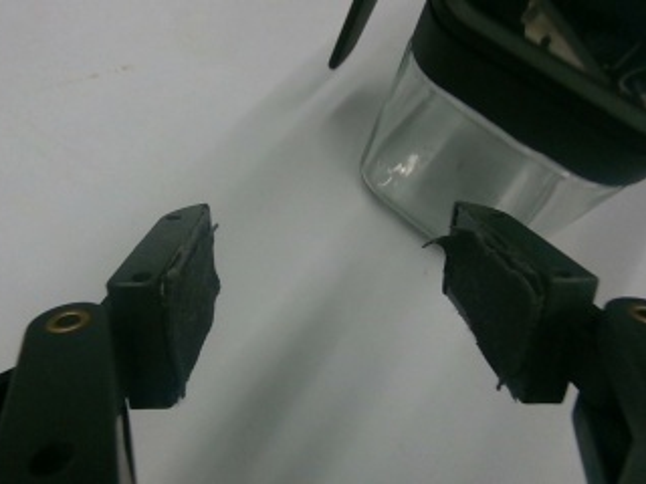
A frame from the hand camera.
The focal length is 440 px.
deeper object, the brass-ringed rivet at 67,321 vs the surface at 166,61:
The surface at 166,61
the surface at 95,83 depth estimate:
18.4 centimeters
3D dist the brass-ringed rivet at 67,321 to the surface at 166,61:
15.9 centimeters
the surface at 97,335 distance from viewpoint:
6.5 centimeters
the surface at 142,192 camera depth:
16.7 centimeters
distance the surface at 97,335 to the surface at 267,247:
10.2 centimeters
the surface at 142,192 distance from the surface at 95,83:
5.9 centimeters
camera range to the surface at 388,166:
18.8 centimeters
